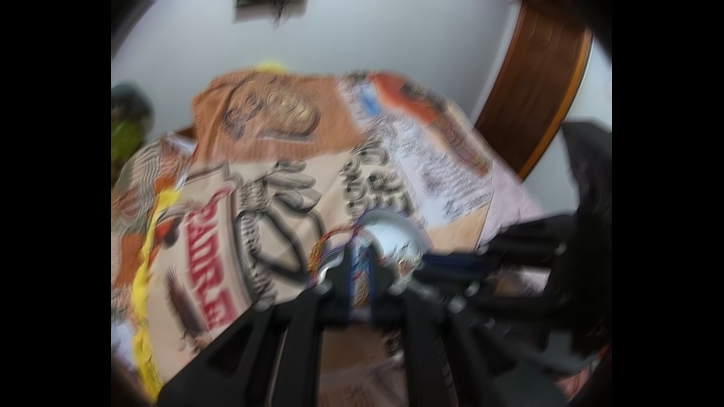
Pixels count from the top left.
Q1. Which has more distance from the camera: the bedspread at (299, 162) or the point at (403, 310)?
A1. the bedspread at (299, 162)

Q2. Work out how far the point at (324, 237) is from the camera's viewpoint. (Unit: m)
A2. approx. 0.132 meters

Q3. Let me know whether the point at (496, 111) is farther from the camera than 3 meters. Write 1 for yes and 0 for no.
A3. 0

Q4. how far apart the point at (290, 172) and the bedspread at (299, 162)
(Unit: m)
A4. approx. 0.034 meters

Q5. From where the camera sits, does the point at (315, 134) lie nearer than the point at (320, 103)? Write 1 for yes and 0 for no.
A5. 1

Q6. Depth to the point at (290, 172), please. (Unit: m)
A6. approx. 0.254 meters

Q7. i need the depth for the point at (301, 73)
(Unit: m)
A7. approx. 0.980 meters

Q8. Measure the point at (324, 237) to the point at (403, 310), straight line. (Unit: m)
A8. approx. 0.080 meters

